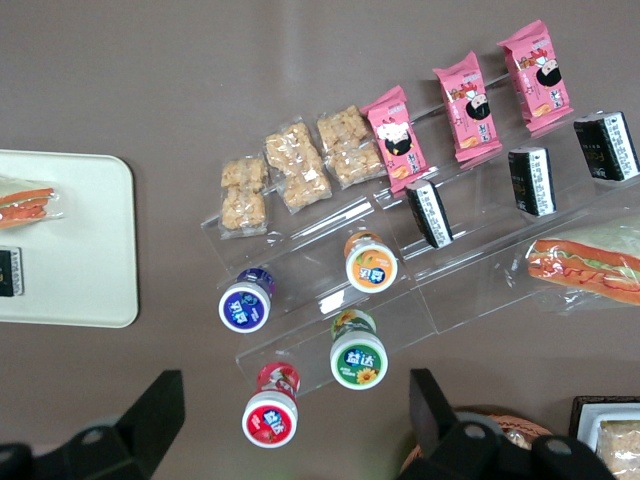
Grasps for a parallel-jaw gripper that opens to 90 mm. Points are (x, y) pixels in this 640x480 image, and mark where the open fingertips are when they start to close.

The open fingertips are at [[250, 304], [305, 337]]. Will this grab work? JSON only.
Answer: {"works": false, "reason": "finger_hits_object"}

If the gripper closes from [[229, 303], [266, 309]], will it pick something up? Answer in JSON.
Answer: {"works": false, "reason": "too_narrow"}

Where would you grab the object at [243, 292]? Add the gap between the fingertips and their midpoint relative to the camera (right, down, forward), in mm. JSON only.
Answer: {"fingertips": [[220, 284], [277, 315]], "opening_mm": 77, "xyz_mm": [-88, 70, 453]}

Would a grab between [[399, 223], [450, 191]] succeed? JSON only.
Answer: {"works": true}

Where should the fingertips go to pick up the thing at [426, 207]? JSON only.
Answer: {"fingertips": [[405, 220], [446, 203]]}

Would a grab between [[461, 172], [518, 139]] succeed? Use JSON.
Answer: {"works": false, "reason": "slips"}

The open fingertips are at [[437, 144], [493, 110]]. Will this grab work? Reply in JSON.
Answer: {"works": true}

